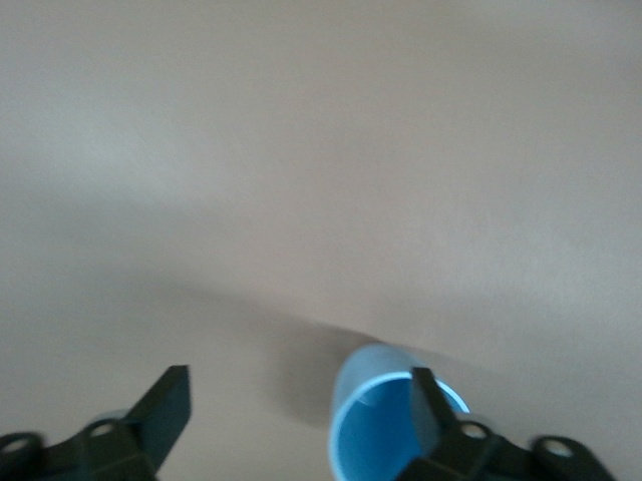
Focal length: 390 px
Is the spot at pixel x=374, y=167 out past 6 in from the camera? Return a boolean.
True
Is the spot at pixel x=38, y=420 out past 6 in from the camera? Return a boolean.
True
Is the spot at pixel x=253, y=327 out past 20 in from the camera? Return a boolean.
False
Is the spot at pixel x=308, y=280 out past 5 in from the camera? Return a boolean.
True
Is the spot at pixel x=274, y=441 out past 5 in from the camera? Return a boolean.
True
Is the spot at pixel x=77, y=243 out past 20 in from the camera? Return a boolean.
False
